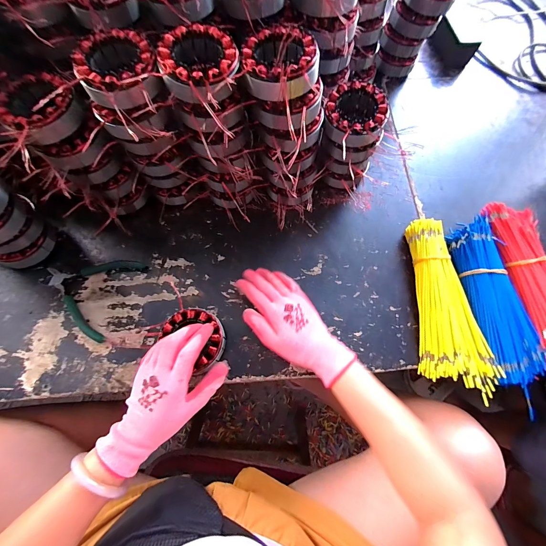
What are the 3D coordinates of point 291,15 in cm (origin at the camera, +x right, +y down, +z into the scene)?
(2.6, -35.8, 38.8)

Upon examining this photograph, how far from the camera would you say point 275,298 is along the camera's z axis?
1.320 ft

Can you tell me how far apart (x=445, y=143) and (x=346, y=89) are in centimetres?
30.4

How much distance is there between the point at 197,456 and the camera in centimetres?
54.4

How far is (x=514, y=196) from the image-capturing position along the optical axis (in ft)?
1.701

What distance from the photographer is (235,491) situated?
40.9cm

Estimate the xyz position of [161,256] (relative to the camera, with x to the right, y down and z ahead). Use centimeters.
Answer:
(-18.7, -2.8, 46.5)

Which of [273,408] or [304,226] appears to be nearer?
[304,226]

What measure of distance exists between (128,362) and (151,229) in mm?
221

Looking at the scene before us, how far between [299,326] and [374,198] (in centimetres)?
28.6

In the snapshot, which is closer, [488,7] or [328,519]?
[328,519]

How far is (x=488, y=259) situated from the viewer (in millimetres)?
422

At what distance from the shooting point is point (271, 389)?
0.910m

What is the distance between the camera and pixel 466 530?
260mm

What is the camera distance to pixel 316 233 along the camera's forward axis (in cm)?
48.7

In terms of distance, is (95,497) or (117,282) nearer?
(95,497)

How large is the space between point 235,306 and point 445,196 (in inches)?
16.86

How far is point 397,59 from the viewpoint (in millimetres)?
567

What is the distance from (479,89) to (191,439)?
1144 mm

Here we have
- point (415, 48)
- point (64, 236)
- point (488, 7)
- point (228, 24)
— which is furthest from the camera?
point (488, 7)

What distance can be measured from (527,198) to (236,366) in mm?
601

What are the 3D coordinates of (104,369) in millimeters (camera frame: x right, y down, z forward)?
(-239, 137, 394)

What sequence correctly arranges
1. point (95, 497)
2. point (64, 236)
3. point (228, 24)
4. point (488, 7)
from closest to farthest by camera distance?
point (95, 497), point (228, 24), point (64, 236), point (488, 7)
